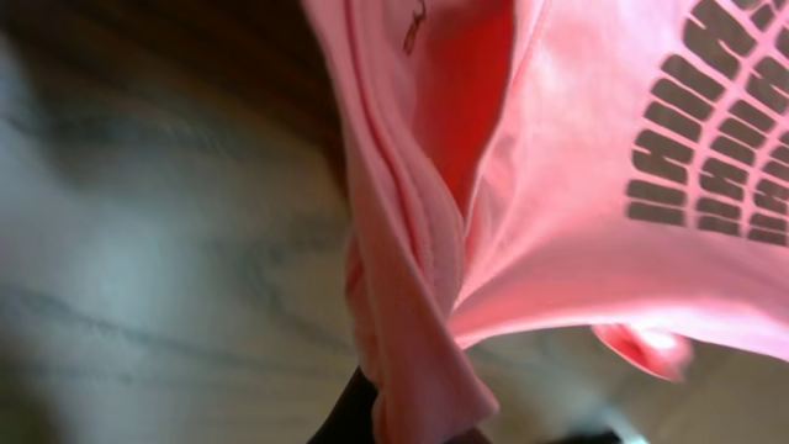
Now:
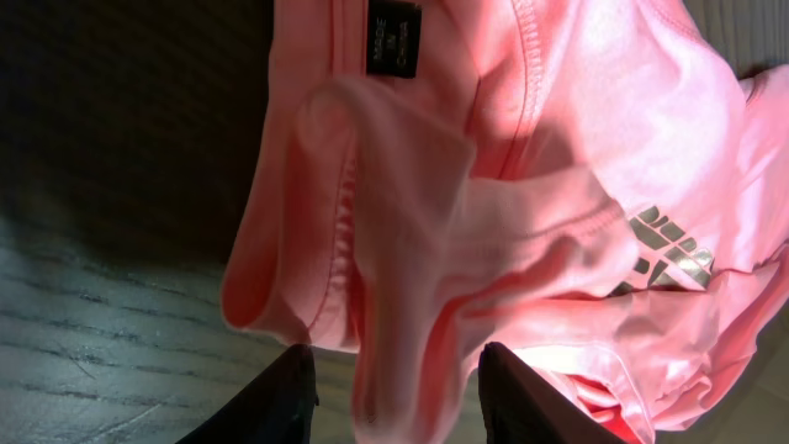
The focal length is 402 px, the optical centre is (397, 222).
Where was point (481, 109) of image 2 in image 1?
out of view
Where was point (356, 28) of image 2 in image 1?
out of view
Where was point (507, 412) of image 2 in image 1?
on the gripper
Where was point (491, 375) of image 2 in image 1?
on the gripper
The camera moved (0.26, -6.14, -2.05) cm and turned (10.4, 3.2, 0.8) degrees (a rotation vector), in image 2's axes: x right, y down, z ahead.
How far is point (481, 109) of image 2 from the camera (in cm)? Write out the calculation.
Same point in image 1: out of view, so can't triangulate
Depth by eye ≈ 12.4 cm
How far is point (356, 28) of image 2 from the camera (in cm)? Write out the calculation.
Same point in image 1: out of view, so can't triangulate
Depth by eye ≈ 9.5 cm
